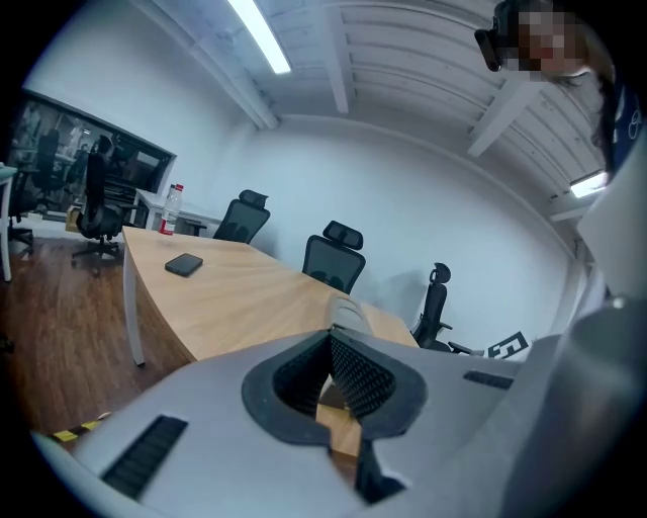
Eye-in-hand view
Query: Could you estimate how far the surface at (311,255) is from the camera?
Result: 120.4 centimetres
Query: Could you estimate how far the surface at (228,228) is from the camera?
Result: 142.3 centimetres
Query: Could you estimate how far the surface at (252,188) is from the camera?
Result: 196.4 centimetres
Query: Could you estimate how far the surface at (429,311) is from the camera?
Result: 120.7 centimetres
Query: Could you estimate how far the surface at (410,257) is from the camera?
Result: 153.3 centimetres
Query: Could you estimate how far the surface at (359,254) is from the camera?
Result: 130.3 centimetres
